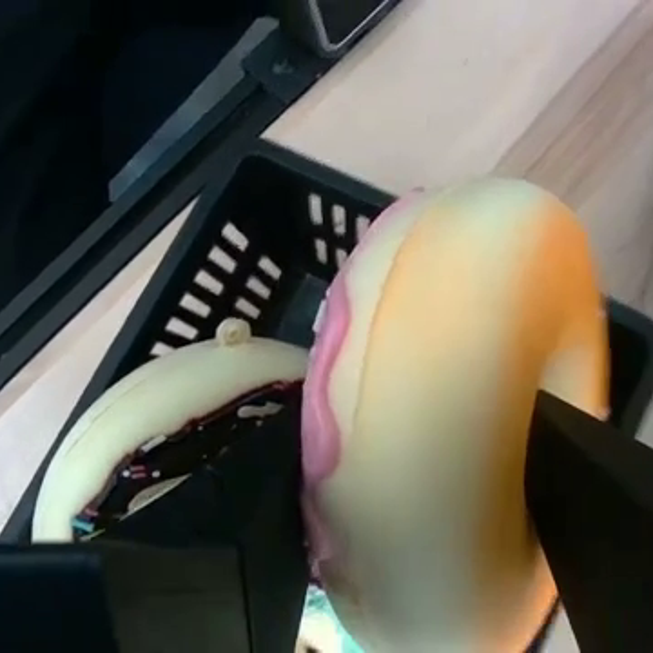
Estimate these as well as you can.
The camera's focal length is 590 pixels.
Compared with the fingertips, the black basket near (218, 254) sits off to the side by 5.5 centimetres left.
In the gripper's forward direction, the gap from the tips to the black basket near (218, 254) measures 6.5 centimetres.
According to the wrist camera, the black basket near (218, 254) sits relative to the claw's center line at 1.6 centimetres up.
